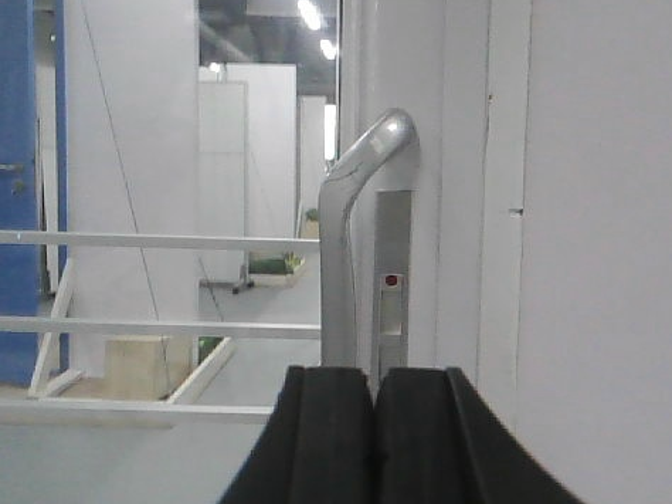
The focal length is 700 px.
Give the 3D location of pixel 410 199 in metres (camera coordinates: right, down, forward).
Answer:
(0.056, -0.039, 0.523)

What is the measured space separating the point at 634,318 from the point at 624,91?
174 millimetres

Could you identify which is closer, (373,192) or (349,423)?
(349,423)

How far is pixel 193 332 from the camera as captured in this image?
56.5 cm

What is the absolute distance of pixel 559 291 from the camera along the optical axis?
1.769 feet

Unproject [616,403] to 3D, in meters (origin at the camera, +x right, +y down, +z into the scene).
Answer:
(0.220, 0.119, 0.547)

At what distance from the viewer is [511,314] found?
1.767 feet

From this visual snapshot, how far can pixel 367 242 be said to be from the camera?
20.73 inches

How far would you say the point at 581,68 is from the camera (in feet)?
1.68

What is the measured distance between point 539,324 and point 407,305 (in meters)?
0.11

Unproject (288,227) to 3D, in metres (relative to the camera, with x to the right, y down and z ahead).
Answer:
(-0.036, -0.018, 0.536)

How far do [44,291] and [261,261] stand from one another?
16.9 centimetres

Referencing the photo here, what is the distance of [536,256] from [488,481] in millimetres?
472

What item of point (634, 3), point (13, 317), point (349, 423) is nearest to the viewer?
point (349, 423)

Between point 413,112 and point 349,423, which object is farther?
point 413,112

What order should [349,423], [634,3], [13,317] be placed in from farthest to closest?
1. [13,317]
2. [634,3]
3. [349,423]

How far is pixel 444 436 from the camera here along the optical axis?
100 millimetres

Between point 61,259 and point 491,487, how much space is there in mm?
524

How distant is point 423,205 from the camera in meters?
0.53

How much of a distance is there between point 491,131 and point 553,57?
7.2 centimetres

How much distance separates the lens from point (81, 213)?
1.780 feet

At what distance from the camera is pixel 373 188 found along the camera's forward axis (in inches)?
20.57

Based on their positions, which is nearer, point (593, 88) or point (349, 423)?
point (349, 423)
